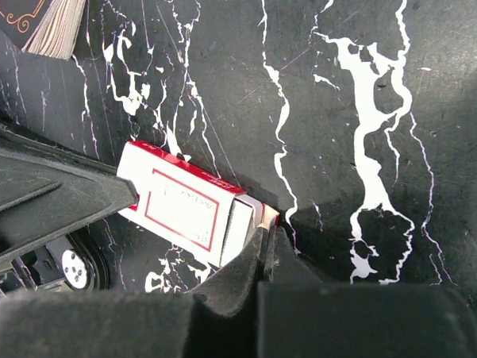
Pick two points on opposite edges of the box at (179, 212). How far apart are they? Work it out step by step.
Actual size ≈ 4.0 cm
Edges: (166, 240), (202, 169)
Apparent size = √((202 − 166)² + (240 − 169)²) = 80 px
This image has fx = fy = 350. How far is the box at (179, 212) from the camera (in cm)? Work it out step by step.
Distance from the camera = focal length × actual size ÷ apparent size = 350 × 4.0 ÷ 80 = 17.5 cm
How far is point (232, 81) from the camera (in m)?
0.148
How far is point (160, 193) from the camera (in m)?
0.167
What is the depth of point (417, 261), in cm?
12.5
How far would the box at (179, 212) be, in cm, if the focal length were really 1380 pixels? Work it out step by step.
Distance from the camera = focal length × actual size ÷ apparent size = 1380 × 4.0 ÷ 80 = 69.0 cm
